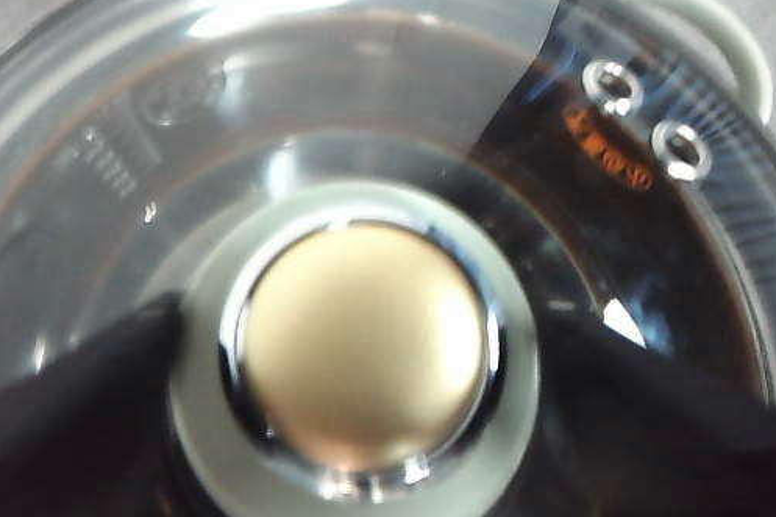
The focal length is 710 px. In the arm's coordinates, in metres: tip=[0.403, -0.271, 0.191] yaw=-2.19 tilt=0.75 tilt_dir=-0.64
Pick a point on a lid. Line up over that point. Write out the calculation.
Lid: pixel (130, 169)
Where the gripper would land: (357, 311)
Gap right in the image ≈ -0.060 m
Gap up in the image ≈ 0.047 m
Image right, in the arm's axes = (cos(yaw), sin(yaw)) = (cos(-2.19), sin(-2.19)) = (-0.580, -0.814)
Image up, in the arm's axes = (-sin(yaw), cos(yaw)) = (0.814, -0.580)
Move = gap right * image right + gap up * image up = -0.060 * (-0.580, -0.814) + 0.047 * (0.814, -0.580) = (0.073, 0.022) m
Goal = tip + move = (0.403, -0.271) + (0.073, 0.022) = (0.476, -0.249) m
Distance to move = sqrt(0.073^2 + 0.022^2) = 0.076 m
Lined up before the move (within 0.02 m)? 0.076 >= 0.02, so no
